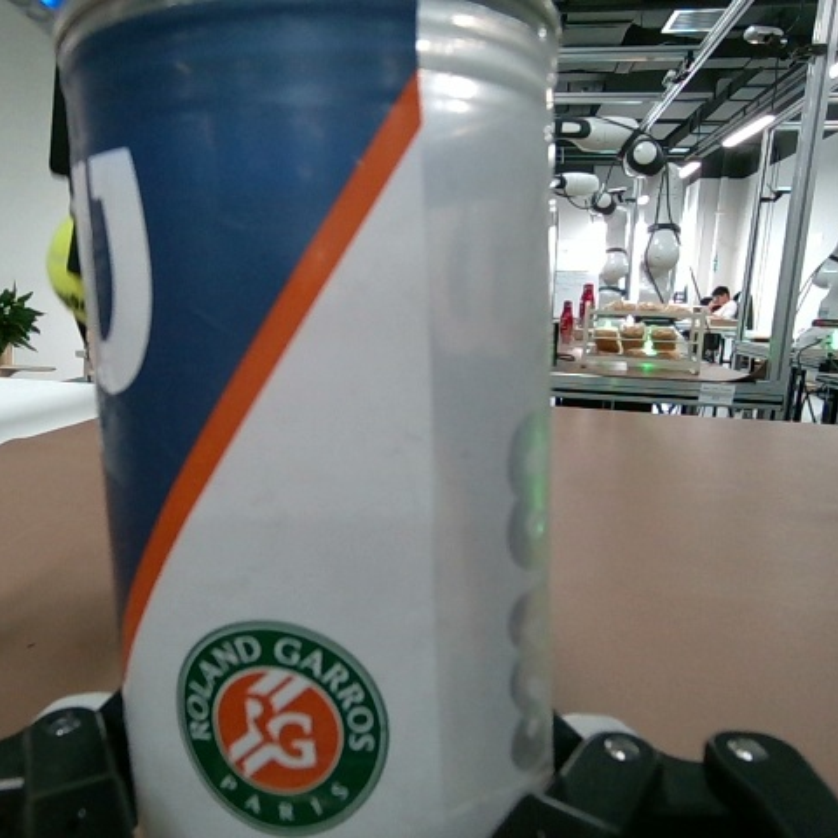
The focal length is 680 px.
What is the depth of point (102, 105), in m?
0.082
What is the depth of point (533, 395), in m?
0.092
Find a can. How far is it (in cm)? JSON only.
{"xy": [306, 418], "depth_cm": 8.1}
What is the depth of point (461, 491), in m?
0.086
